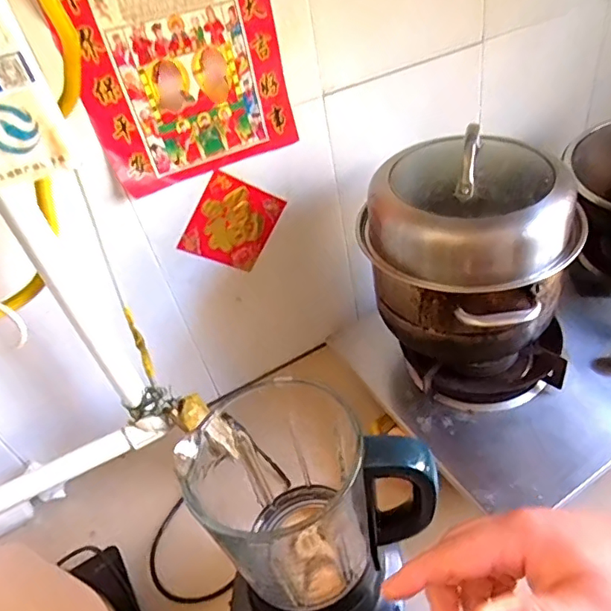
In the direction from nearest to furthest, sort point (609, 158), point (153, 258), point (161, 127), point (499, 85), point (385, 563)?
point (385, 563)
point (161, 127)
point (153, 258)
point (609, 158)
point (499, 85)

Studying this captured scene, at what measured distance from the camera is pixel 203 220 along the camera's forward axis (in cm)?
77.7

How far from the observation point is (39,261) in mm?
585

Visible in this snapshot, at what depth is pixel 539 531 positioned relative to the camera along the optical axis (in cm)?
27.2

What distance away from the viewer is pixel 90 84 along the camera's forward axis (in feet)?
2.064

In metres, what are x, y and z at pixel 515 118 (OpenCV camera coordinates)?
(0.512, -0.452, 1.246)

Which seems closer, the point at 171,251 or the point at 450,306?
the point at 450,306

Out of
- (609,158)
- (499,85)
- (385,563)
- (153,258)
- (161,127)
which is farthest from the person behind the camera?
(499,85)

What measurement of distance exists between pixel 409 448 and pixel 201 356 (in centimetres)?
54.4

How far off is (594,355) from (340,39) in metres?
0.696

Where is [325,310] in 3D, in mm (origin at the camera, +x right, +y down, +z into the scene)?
(40, 10, 966)

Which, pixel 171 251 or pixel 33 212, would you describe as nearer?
pixel 33 212

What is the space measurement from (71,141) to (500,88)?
3.213 ft

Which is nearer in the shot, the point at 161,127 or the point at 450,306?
the point at 450,306

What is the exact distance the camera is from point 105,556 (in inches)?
27.10

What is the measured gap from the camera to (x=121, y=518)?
2.695ft

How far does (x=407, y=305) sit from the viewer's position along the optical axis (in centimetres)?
65.6

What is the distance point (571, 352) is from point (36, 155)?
89.3 cm

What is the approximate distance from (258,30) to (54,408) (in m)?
0.601

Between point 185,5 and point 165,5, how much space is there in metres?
0.023

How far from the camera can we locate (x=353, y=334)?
1000 mm

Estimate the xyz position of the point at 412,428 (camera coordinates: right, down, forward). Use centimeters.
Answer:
(15.2, 17.5, 72.9)

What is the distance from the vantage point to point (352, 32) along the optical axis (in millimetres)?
851
